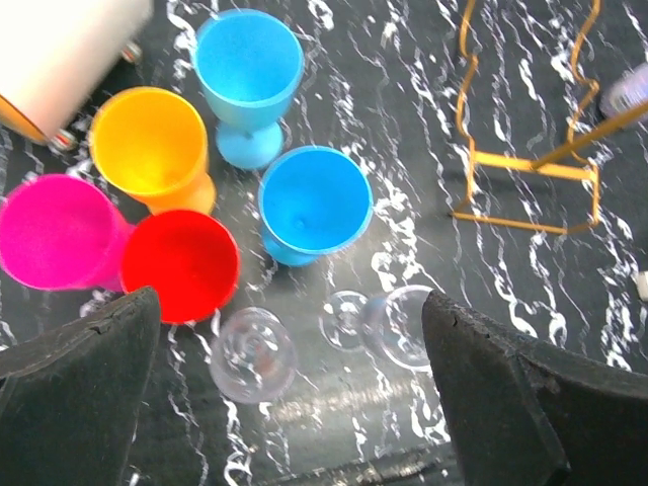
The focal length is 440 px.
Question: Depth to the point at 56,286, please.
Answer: Its depth is about 303 mm.

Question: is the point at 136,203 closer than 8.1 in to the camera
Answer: Nope.

